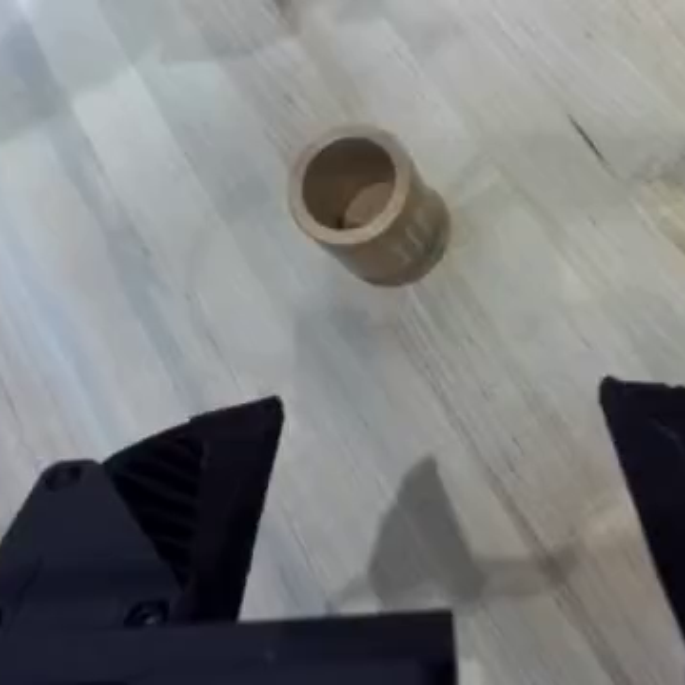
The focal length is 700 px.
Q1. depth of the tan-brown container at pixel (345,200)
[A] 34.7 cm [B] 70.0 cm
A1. [A]

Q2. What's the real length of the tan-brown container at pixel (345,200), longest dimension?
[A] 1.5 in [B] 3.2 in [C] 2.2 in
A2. [B]

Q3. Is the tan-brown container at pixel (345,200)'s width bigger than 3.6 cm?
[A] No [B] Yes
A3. [B]

